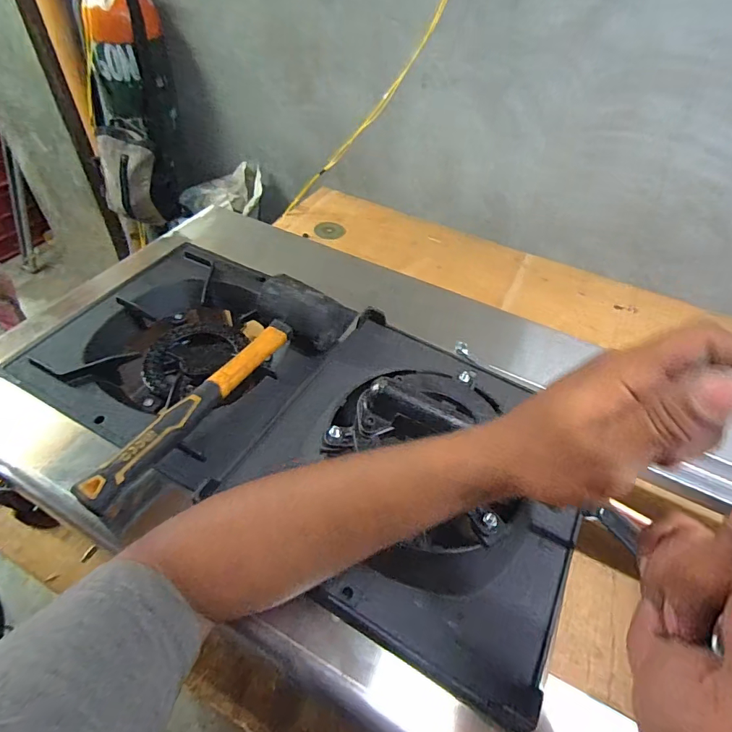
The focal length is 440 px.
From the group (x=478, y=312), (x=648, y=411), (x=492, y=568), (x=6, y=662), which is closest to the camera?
(x=648, y=411)

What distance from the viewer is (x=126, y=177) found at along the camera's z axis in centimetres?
124.6

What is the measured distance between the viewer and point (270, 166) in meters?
1.387

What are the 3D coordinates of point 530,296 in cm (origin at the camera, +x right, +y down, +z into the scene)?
(41.4, -17.4, 110.9)

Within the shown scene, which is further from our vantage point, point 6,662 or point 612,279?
point 612,279

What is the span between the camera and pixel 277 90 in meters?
1.265

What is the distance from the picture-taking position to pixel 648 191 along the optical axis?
101.4 centimetres

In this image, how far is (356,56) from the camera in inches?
42.84

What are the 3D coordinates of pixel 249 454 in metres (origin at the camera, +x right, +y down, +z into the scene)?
(-0.111, 0.085, 0.423)

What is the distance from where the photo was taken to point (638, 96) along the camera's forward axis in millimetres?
897

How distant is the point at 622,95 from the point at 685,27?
0.132 metres

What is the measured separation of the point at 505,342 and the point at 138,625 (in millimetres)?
516

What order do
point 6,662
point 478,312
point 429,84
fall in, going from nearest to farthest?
point 6,662
point 478,312
point 429,84

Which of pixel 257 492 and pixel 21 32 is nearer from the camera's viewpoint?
pixel 257 492

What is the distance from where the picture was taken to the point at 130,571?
273 mm

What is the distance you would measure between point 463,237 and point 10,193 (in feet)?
5.704

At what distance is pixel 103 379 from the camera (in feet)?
1.660

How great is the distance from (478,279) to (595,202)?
330 mm

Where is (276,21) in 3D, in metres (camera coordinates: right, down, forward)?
(-0.239, -0.921, 1.179)

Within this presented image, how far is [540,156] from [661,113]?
0.781 ft

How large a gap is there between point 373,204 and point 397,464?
121.6cm

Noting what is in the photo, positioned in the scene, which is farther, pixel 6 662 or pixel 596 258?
pixel 596 258

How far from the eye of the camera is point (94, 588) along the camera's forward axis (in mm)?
262
